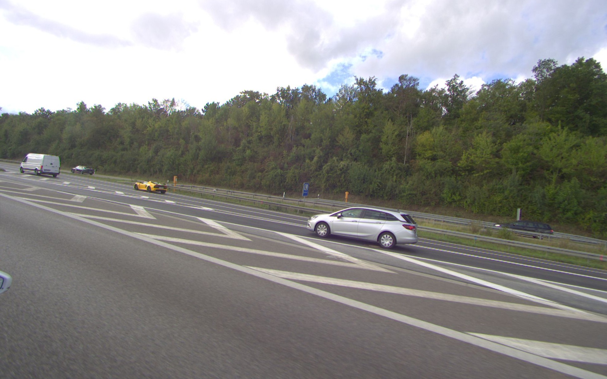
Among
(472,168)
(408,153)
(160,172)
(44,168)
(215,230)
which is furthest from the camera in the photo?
(160,172)

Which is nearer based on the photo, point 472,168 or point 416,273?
point 416,273

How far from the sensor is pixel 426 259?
10.7m

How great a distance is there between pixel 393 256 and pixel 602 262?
19248 millimetres

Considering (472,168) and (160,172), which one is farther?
(160,172)

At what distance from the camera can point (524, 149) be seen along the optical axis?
3897cm

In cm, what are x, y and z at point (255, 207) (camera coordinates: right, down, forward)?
(-471, 87, 2959)

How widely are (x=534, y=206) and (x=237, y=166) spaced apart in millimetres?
43415

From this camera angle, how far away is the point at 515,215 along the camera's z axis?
120 feet

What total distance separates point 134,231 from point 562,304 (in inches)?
417

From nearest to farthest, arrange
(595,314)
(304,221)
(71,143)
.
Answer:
(595,314) < (304,221) < (71,143)

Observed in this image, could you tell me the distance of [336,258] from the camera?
8.68 meters

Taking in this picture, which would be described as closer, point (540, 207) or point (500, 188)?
point (540, 207)

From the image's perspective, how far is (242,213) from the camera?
20556 mm

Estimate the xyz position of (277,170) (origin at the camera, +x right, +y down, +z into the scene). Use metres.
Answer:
(-4.38, -4.17, 49.75)

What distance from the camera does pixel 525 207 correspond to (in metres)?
36.3

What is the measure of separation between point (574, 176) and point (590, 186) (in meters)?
1.97

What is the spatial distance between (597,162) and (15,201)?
167 ft

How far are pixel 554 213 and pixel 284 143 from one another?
130ft

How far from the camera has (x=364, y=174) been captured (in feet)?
145

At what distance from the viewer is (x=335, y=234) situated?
42.0 feet

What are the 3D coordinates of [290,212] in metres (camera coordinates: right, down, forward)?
(-1.37, 1.25, 29.13)

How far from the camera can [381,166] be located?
1832 inches
